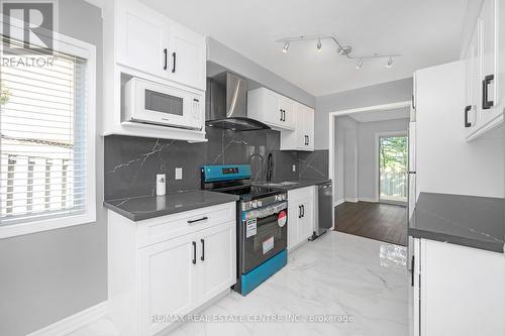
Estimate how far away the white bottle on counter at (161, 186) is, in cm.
203.9
